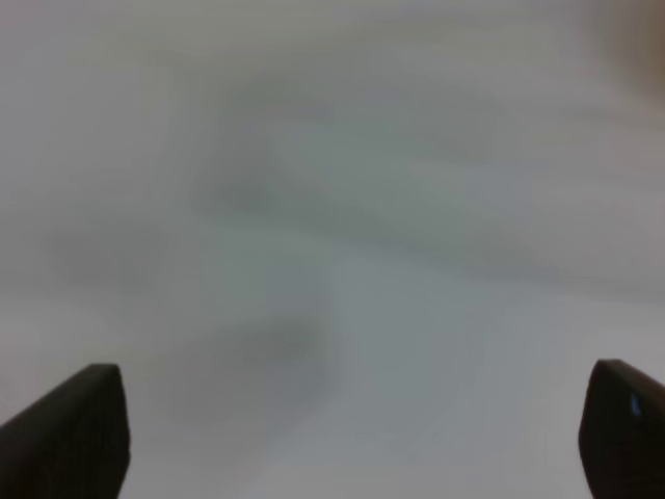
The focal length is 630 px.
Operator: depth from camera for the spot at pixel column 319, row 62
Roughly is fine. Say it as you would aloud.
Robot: Eleven centimetres.
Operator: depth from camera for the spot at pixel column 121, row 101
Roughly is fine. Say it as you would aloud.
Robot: Eleven centimetres.
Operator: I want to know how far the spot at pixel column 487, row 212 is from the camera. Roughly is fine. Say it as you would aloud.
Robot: Eleven centimetres.
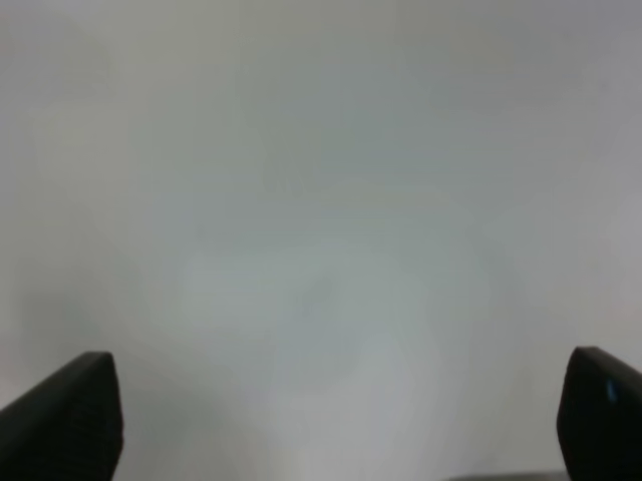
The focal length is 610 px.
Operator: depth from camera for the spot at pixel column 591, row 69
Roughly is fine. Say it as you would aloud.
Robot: Eighteen centimetres.
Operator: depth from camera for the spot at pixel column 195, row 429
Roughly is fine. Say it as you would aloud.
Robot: Twenty-two centimetres.
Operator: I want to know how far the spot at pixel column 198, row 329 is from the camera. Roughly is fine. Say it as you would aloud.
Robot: Twenty-one centimetres.
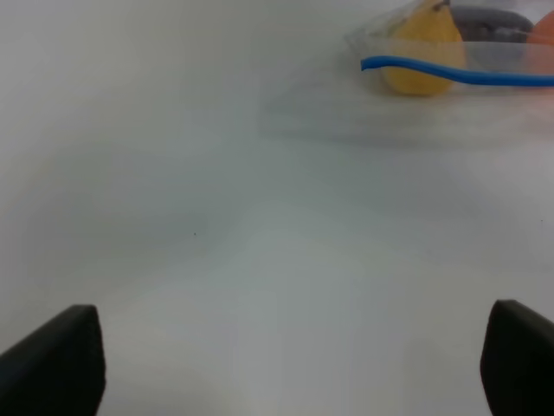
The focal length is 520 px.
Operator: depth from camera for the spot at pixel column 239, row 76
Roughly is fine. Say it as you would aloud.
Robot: Forty-seven centimetres.
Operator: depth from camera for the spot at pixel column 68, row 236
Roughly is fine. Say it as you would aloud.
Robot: Thirty-six centimetres.
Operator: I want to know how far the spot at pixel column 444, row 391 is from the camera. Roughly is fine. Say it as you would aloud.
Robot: Twenty-nine centimetres.
